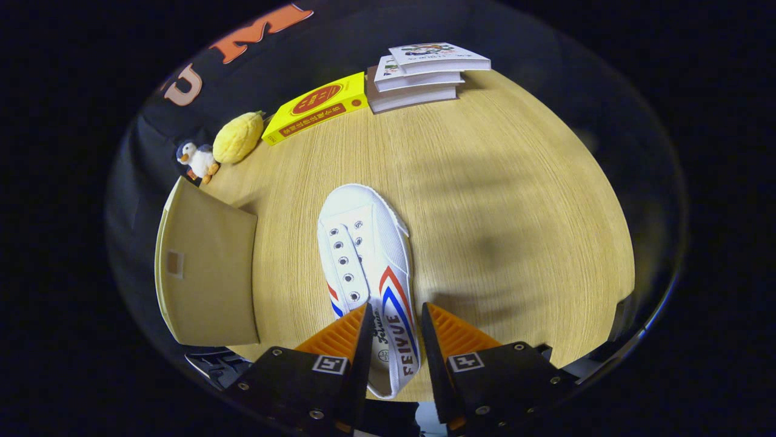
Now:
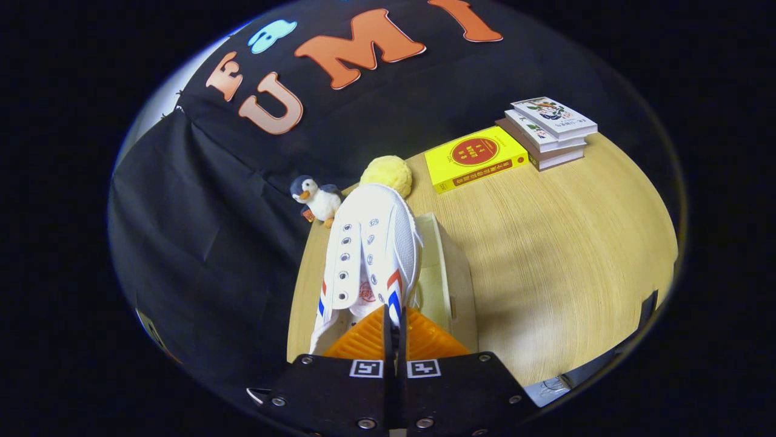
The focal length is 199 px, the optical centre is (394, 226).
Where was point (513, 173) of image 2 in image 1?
[343, 119]
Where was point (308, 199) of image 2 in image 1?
[188, 160]
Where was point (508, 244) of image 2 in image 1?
[289, 203]
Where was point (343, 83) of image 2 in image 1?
[231, 58]
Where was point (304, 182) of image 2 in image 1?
[185, 146]
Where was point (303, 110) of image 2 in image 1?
[202, 84]
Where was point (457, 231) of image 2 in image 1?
[261, 187]
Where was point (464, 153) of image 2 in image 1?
[305, 102]
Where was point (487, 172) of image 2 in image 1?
[314, 120]
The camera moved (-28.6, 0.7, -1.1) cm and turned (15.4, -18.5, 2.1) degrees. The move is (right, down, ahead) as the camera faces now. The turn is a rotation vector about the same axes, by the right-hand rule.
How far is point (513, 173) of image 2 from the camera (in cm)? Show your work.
Same point in image 1: (343, 119)
Lens distortion: too large to triangulate
Estimated depth ≈ 41.7 cm
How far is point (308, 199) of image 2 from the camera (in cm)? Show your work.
Same point in image 1: (188, 160)
Lens distortion: too large to triangulate
Estimated depth ≈ 65.3 cm
